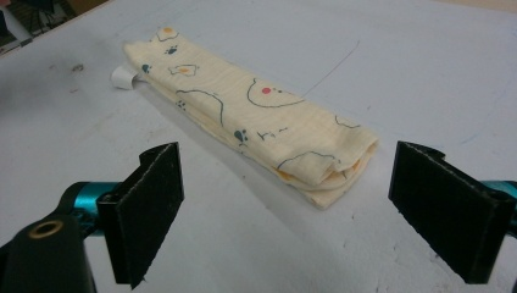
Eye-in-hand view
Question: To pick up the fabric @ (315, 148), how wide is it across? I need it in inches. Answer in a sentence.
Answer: The physical width of the fabric @ (315, 148) comes out to 2.6 inches.

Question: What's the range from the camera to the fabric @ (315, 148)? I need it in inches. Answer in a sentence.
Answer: Looking through the camera, the fabric @ (315, 148) is about 7.1 inches away.

